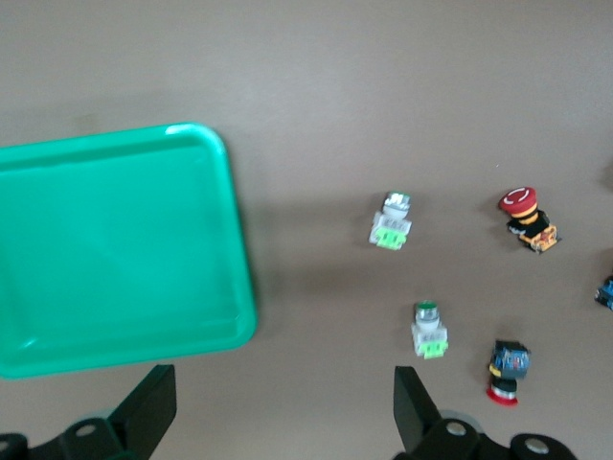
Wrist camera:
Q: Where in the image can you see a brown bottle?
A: I'd need a view that shows the brown bottle, and this one doesn't.
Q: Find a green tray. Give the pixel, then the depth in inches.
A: x=235, y=240, 16.2 inches
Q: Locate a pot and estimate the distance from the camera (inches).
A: I don't see any pot in this image.
